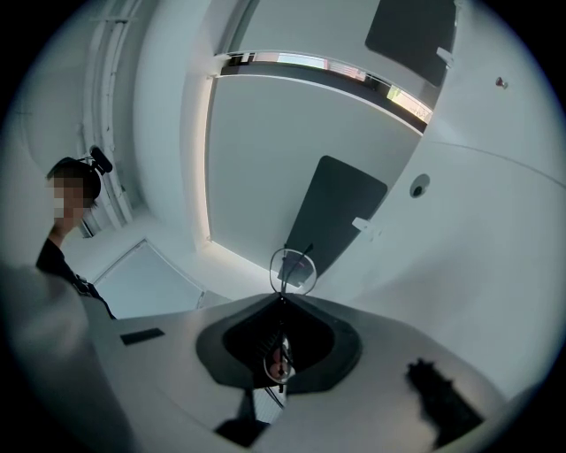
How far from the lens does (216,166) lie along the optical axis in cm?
73.6

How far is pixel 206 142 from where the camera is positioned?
0.67 meters

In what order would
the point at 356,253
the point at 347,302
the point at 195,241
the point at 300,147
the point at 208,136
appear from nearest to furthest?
the point at 347,302 < the point at 356,253 < the point at 300,147 < the point at 208,136 < the point at 195,241

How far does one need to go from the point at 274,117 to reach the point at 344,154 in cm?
35.8

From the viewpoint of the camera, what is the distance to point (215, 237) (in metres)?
1.10

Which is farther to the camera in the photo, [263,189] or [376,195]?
[263,189]

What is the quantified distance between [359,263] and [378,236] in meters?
0.11

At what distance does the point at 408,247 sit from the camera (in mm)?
224

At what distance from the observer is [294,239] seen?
0.58m

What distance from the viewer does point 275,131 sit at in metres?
0.54

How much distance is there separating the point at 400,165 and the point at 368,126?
21.3 centimetres

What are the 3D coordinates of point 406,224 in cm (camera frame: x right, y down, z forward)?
(28.9, -0.6, 25.3)

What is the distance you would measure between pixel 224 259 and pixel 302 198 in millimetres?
838

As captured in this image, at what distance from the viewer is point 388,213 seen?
1.123ft

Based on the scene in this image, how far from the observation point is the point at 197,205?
2.908 ft

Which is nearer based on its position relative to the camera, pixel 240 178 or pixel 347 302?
pixel 347 302

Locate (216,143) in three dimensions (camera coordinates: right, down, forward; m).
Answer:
(-0.406, -0.489, 0.657)

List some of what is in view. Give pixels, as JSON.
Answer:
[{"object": "lens", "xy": [292, 270]}]
